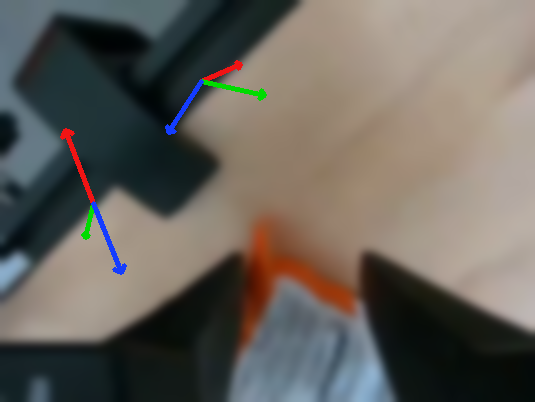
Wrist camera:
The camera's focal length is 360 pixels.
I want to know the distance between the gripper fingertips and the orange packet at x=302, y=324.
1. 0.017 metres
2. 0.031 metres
1. 0.017 metres
